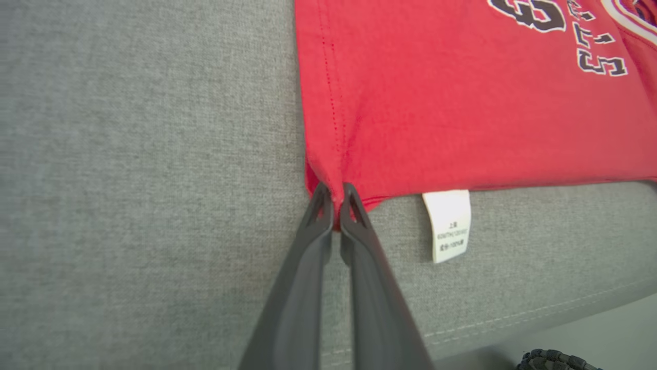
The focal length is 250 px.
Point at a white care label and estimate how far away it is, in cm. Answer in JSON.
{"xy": [447, 223], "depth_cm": 10.9}
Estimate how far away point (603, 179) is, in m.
0.16
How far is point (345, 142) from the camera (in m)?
0.10
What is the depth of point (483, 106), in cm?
13.6
